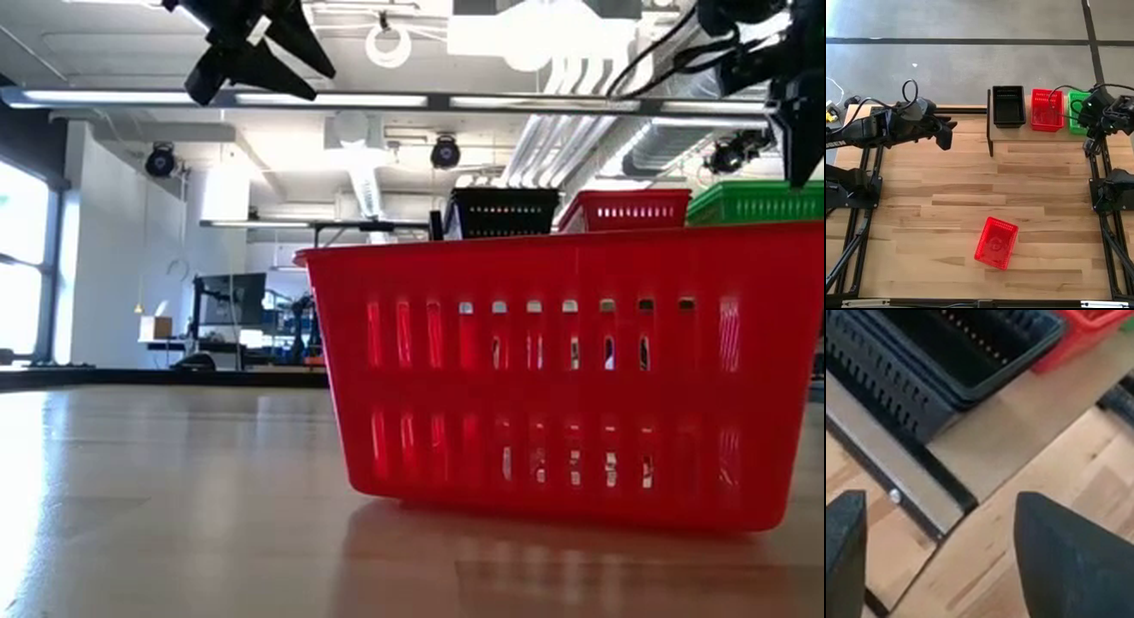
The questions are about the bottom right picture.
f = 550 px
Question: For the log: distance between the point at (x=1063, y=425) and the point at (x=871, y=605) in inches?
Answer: Taking depth into account, the point at (x=1063, y=425) and the point at (x=871, y=605) are 7.5 inches apart.

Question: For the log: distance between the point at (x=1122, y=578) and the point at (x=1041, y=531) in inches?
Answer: Taking depth into account, the point at (x=1122, y=578) and the point at (x=1041, y=531) are 0.8 inches apart.

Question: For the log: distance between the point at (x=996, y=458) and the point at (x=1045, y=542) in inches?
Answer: Taking depth into account, the point at (x=996, y=458) and the point at (x=1045, y=542) are 9.7 inches apart.

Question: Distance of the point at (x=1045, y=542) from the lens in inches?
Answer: From the viewpoint of this photo, the point at (x=1045, y=542) is 3.7 inches away.

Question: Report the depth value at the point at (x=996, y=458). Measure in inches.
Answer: In this image, the depth of the point at (x=996, y=458) is roughly 13.4 inches.

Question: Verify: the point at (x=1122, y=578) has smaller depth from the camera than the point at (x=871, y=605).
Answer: Yes

